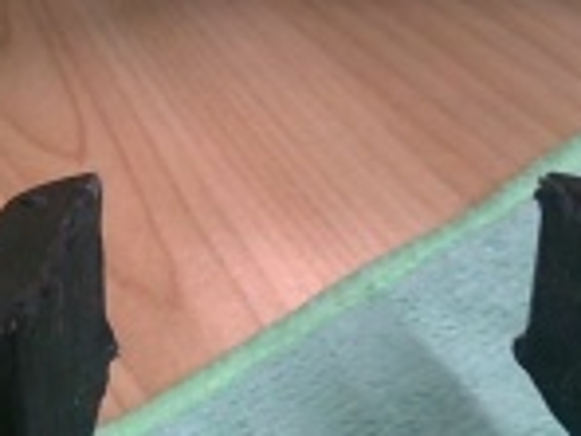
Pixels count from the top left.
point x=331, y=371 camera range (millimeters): 137
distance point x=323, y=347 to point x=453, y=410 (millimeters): 22
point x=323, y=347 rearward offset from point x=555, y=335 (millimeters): 46
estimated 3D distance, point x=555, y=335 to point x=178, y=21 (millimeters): 123
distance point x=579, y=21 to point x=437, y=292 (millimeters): 76
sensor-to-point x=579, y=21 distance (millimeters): 183
